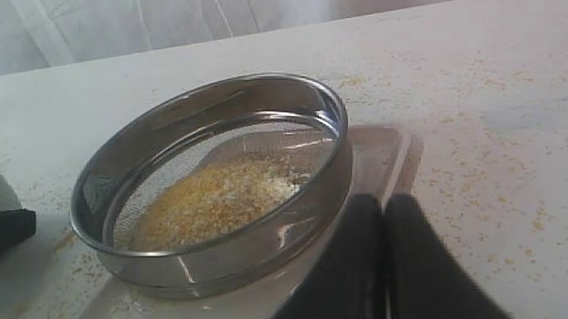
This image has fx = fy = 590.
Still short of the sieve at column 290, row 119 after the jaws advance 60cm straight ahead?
no
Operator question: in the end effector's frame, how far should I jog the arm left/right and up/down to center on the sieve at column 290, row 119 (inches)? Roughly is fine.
3in left; 6in down
